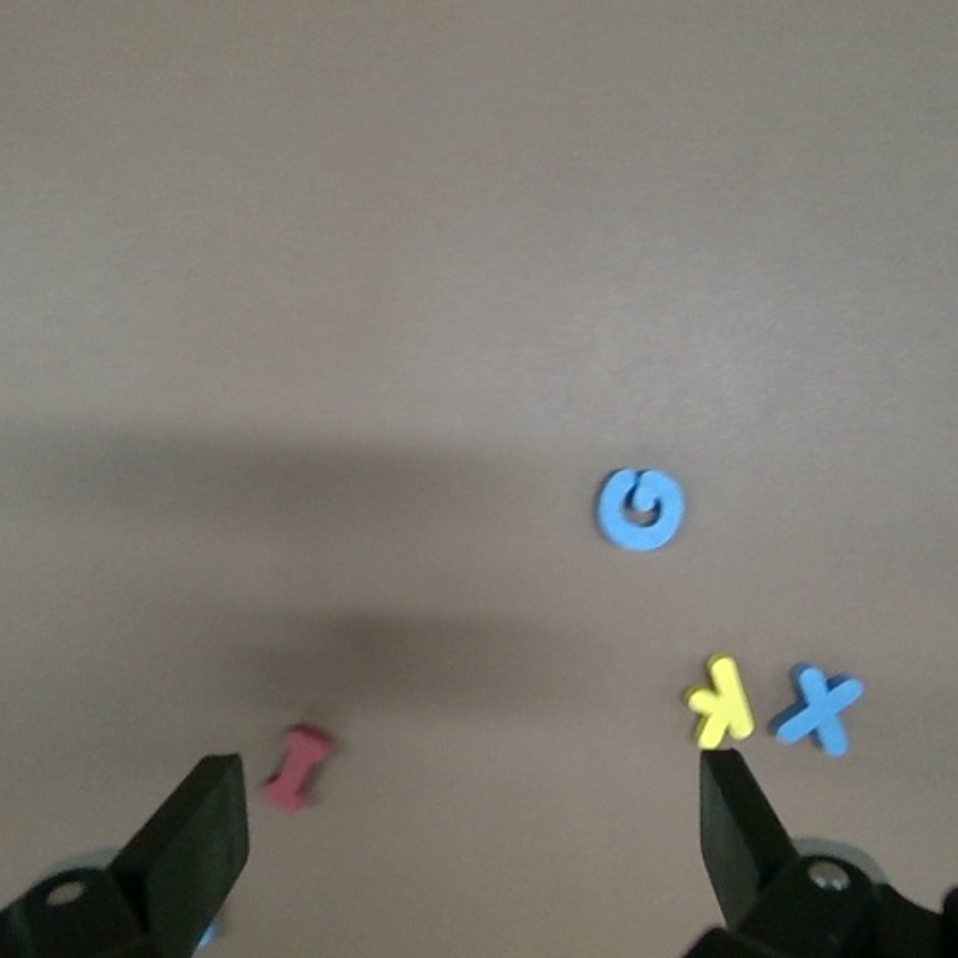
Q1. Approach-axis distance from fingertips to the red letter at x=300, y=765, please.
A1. 12.6 centimetres

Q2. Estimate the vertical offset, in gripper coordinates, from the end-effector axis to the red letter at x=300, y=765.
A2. Down: 6.4 centimetres

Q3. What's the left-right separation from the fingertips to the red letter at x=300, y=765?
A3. Left: 7.4 centimetres

